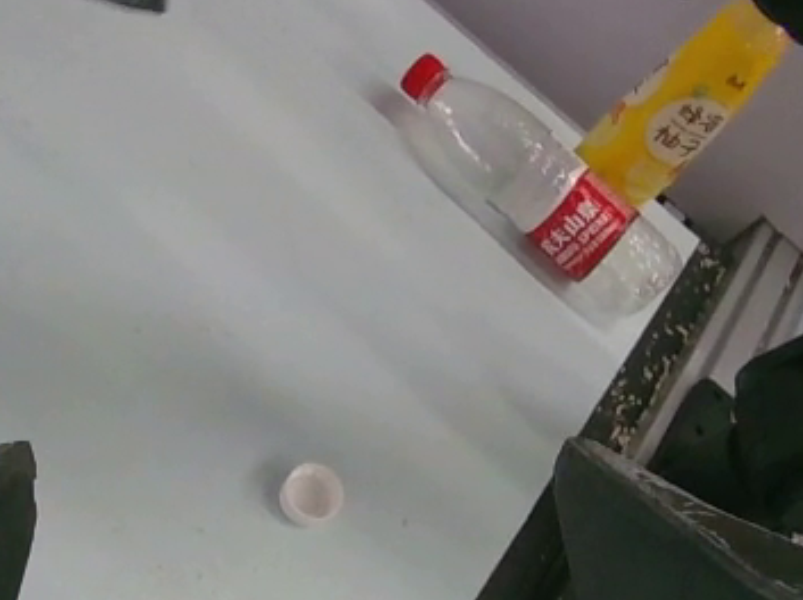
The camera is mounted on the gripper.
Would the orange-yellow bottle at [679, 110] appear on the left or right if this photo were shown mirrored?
Left.

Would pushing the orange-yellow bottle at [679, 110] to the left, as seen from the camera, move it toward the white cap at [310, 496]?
Yes.

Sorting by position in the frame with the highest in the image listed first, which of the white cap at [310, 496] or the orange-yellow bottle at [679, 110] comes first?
The orange-yellow bottle.

